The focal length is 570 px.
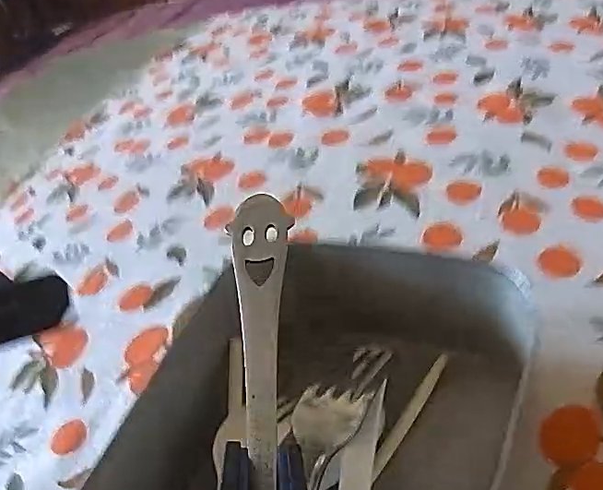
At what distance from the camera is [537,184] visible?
0.970ft

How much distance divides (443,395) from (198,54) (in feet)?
1.724

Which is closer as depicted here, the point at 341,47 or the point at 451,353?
the point at 451,353

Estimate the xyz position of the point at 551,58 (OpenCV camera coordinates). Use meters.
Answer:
(0.198, -0.152, 0.405)

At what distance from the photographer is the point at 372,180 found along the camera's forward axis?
0.337 meters

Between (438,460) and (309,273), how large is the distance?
8.9 centimetres

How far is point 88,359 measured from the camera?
288 millimetres

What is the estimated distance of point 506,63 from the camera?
1.358 ft

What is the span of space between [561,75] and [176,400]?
1.169ft

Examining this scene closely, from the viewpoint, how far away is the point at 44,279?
0.521 ft

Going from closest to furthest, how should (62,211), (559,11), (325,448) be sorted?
1. (325,448)
2. (62,211)
3. (559,11)

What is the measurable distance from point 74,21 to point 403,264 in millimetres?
1891

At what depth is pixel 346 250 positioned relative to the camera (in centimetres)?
21.7

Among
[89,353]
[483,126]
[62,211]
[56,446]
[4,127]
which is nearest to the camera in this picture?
[56,446]

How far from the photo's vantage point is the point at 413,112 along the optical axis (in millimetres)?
387

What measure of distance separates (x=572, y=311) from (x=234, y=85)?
38.1cm

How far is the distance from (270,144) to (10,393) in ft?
0.799

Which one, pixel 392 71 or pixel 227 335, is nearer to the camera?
pixel 227 335

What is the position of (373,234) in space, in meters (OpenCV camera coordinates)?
(0.038, -0.006, 0.300)

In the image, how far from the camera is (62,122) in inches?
23.75

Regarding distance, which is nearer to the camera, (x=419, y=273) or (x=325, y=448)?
(x=325, y=448)

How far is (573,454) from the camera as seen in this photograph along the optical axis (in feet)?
0.589

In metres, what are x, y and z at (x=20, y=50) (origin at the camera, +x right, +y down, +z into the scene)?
(-0.893, -0.664, 1.620)
